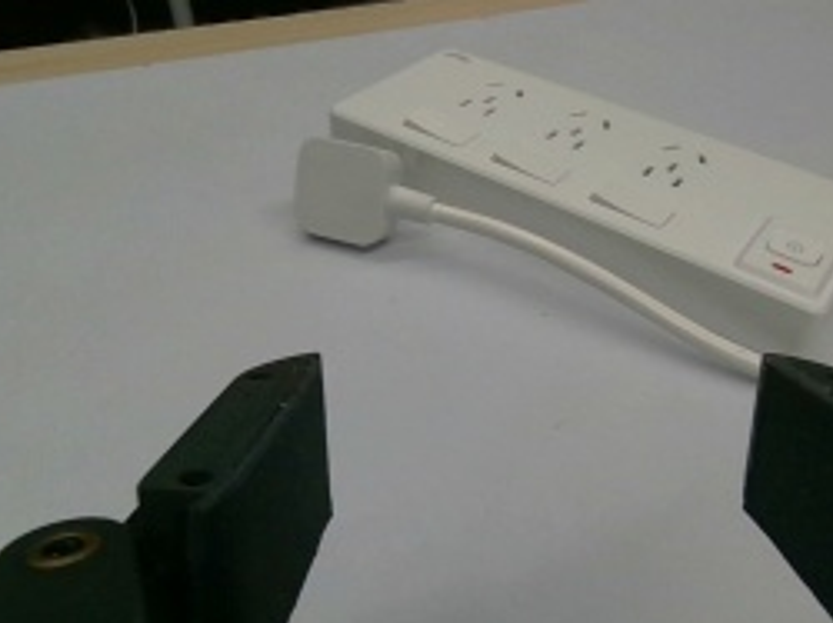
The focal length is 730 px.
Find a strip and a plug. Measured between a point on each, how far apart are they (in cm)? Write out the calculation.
Strip: pixel (604, 164), depth ~ 28.4 cm
Plug: pixel (344, 188), depth ~ 26.7 cm
Offset across the image ~ 10.0 cm
Depth offset = 28.4 - 26.7 = 1.7 cm
Distance = sqrt(offset across the image**2 + depth offset**2) = sqrt(10.0**2 + 1.7**2) = 10.1 cm
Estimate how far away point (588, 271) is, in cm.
24.8
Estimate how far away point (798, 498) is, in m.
0.10
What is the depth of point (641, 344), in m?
0.25
